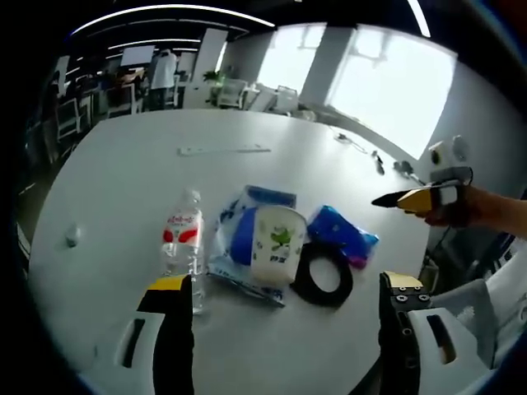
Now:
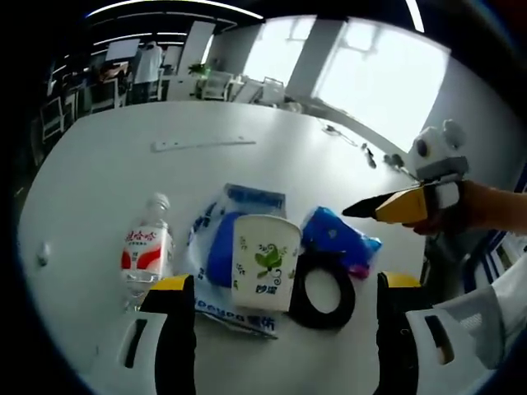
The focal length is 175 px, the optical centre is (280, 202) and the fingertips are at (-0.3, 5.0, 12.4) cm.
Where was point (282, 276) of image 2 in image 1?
[290, 251]
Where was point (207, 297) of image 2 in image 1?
[230, 270]
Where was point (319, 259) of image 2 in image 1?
[322, 249]
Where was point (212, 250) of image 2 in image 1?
[235, 236]
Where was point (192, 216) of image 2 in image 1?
[218, 210]
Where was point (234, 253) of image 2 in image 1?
[254, 235]
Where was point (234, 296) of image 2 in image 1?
[252, 266]
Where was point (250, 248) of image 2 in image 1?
[267, 230]
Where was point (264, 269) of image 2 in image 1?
[277, 244]
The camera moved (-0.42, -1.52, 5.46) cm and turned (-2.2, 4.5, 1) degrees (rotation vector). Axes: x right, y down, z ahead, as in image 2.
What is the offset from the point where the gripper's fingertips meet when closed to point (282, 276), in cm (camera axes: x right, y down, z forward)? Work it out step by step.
Match in image 1: (290, 251)
Lens distortion: too large to triangulate
Depth by eye ≈ 13.6 cm
Right of the camera ≈ 0.2 cm
Down from the camera ≈ 6.1 cm
Offset = (right, down, depth) - fingertips = (0.2, 6.1, 13.6) - (-0.3, 5.0, 12.4) = (0.5, 1.1, 1.2) cm
Between the fingers? maybe
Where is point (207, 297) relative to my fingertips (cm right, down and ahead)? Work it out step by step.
Match in image 1: (230, 270)
Lens distortion: too large to triangulate
Depth by eye ≈ 14.5 cm
Right of the camera ≈ -7.2 cm
Down from the camera ≈ 9.5 cm
Offset = (right, down, depth) - fingertips = (-7.2, 9.5, 14.5) - (-0.3, 5.0, 12.4) = (-6.9, 4.5, 2.1) cm
Between the fingers? no
